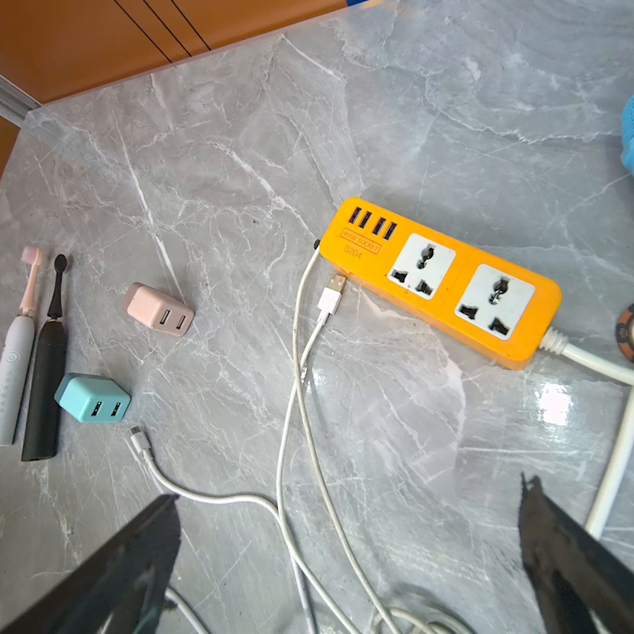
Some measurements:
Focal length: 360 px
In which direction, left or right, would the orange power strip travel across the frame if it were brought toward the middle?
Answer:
left
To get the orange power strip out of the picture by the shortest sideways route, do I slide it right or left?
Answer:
right
